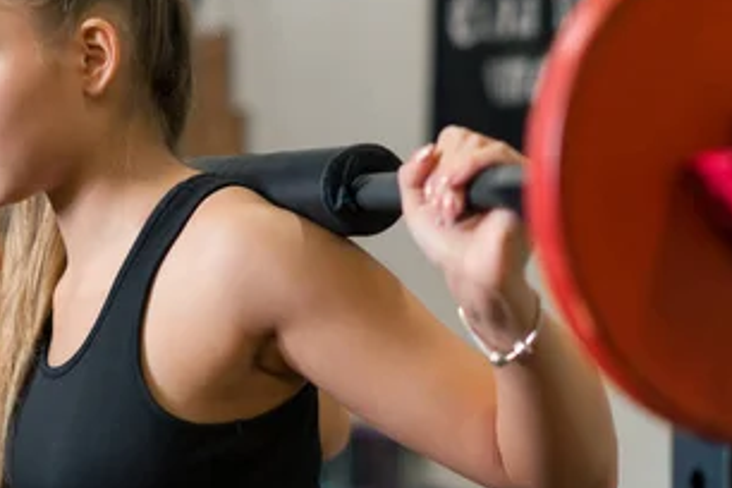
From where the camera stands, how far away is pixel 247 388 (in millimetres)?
1393

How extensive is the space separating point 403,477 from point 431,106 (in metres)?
0.73

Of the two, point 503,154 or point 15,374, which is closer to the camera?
point 503,154

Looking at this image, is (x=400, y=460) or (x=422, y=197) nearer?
(x=422, y=197)

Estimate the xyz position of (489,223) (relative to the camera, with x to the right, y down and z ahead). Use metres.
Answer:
(0.07, -0.01, 1.05)

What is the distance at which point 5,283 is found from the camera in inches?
64.5

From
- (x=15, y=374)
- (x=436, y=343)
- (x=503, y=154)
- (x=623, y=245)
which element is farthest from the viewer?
(x=15, y=374)

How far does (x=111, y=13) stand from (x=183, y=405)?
33 centimetres

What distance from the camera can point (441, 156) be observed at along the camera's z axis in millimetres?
1095

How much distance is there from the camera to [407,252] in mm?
3309

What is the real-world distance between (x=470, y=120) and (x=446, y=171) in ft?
6.88

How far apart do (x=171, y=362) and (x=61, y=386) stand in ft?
0.43

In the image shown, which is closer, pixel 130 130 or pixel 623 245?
pixel 623 245

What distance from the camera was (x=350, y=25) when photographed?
142 inches

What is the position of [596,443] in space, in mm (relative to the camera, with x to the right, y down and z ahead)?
(149, 130, 1197)

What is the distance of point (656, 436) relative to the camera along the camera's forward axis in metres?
2.77

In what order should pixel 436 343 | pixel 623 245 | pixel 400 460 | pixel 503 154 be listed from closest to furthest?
pixel 623 245 < pixel 503 154 < pixel 436 343 < pixel 400 460

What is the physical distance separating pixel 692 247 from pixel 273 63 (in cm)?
302

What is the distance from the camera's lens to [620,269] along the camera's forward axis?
89cm

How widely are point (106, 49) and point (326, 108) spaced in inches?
87.8

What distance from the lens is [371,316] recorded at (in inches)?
51.5

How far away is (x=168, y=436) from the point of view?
1374 mm

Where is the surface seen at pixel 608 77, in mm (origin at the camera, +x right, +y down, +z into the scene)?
(117, -80, 889)
